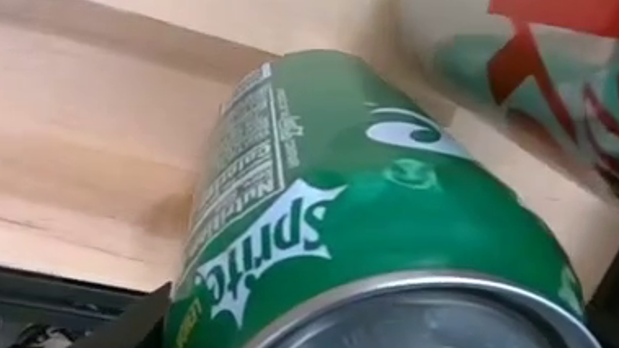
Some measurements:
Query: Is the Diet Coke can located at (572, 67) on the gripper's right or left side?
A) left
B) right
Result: B
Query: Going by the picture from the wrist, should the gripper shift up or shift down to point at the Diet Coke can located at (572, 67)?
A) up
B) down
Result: A
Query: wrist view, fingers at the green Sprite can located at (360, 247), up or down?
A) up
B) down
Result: A
